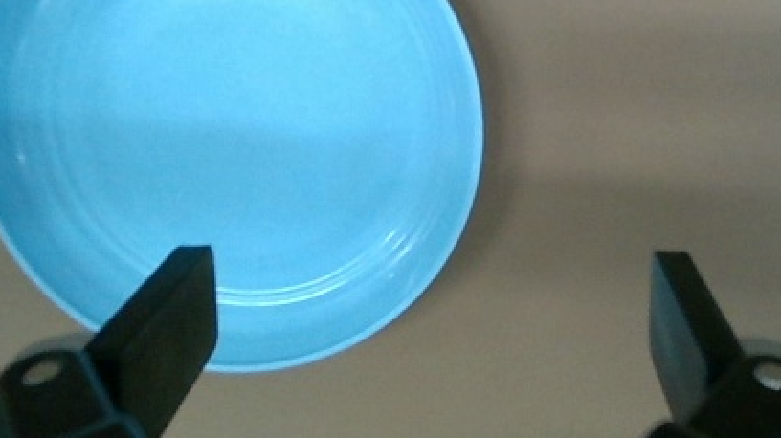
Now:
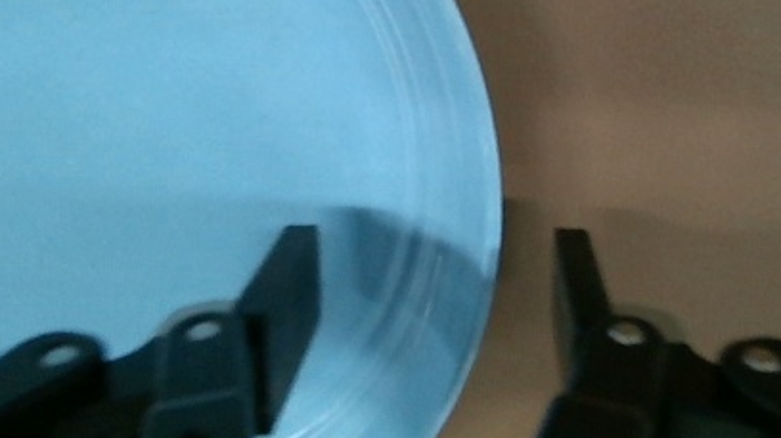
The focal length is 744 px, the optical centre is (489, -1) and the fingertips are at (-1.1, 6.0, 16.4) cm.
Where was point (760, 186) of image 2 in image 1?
[642, 155]
